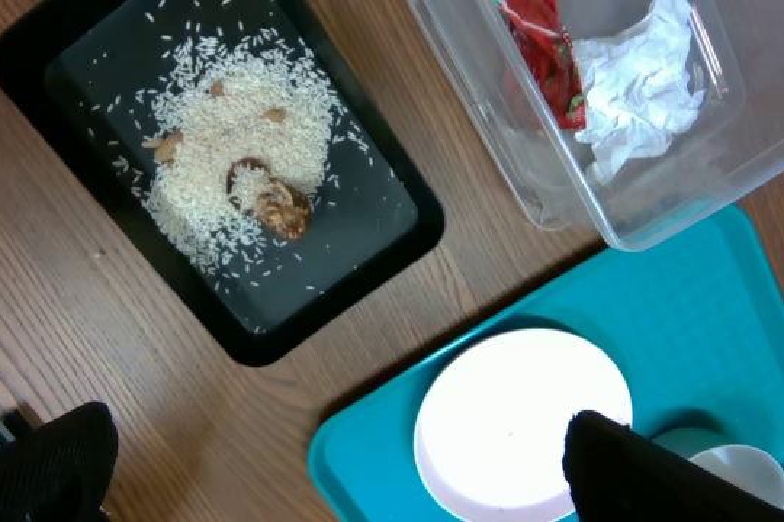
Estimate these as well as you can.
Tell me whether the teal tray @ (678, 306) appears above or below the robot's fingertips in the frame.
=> Above
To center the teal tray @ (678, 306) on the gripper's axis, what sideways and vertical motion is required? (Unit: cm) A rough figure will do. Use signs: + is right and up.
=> [+29, -14]
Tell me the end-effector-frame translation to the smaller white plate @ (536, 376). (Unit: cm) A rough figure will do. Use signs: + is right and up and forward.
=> [+16, -19, +25]
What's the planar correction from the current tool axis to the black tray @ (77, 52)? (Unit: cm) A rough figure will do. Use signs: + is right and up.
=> [-18, +6]
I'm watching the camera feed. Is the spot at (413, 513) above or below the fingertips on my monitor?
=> Below
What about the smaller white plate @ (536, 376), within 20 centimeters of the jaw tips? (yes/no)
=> No
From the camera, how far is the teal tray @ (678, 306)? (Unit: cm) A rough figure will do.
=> 40
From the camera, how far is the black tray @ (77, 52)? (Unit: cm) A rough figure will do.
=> 32
